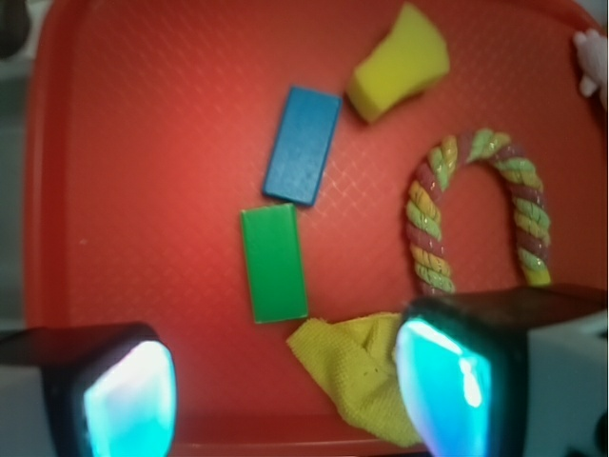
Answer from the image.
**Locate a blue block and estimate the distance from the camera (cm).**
(x=303, y=145), 16.1 cm

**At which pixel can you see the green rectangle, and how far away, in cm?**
(x=274, y=264), 16.0 cm

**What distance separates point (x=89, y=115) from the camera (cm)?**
16.7

